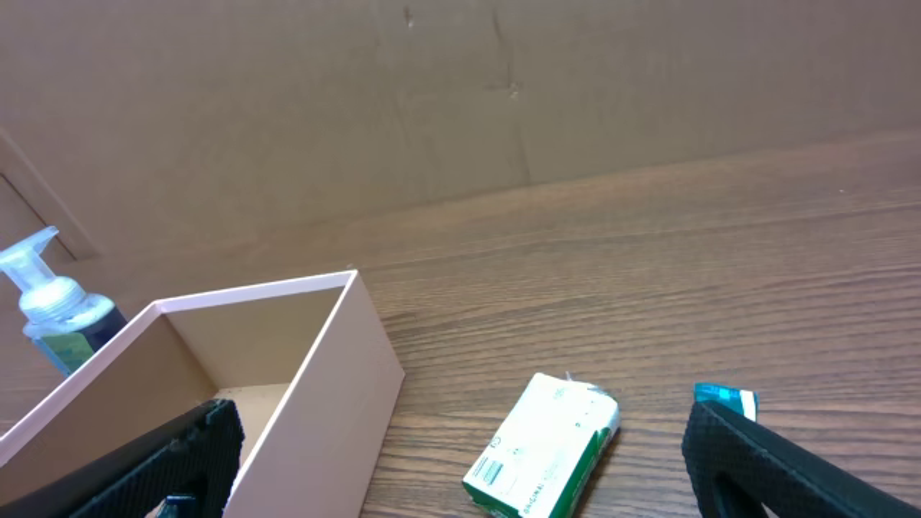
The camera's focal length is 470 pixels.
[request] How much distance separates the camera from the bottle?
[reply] roughly 39.8 cm
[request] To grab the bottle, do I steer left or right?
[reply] left
